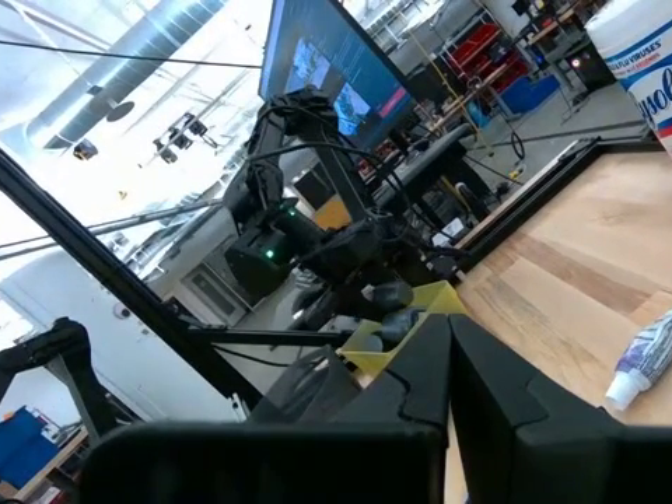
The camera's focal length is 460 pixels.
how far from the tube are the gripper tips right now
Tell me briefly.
Roughly 272 millimeters.
